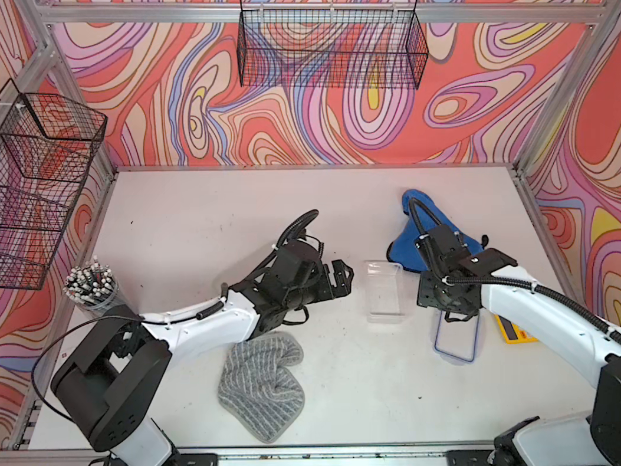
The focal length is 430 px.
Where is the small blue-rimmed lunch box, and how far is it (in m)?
(454, 355), 0.882 m
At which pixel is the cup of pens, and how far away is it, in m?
(98, 287), 0.781 m
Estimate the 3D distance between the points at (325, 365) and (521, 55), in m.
0.83
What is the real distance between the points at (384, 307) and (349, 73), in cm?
55.8
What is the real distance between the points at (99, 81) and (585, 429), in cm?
112.2
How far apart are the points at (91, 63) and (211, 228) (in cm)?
47.6
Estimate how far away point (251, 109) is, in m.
1.12
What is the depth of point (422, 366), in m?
0.87
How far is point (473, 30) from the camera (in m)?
0.97
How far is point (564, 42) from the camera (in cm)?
97.4
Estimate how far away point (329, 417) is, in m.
0.82
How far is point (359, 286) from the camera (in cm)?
99.6
